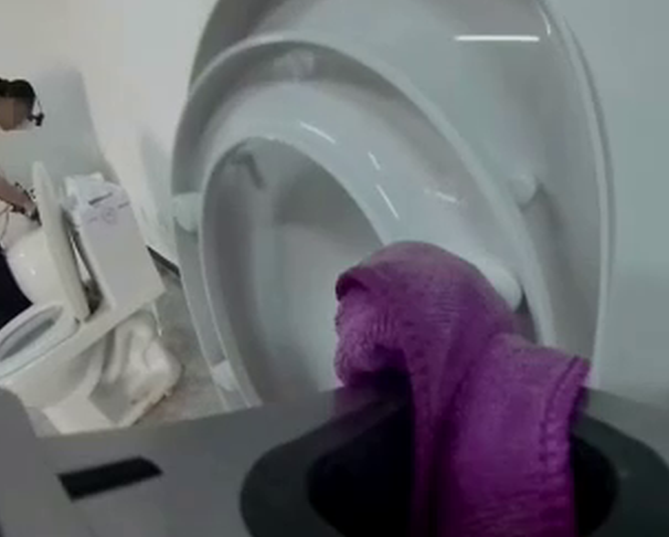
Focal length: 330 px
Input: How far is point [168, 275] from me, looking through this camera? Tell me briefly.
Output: The camera is 205.7 cm from point [168, 275].
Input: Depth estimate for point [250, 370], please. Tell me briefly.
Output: 40.1 cm from the camera.
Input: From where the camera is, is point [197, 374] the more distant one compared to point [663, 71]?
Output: Yes
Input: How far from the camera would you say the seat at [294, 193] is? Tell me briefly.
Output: Roughly 29.5 cm from the viewpoint.
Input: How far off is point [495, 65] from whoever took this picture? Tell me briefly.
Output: About 13.7 cm.
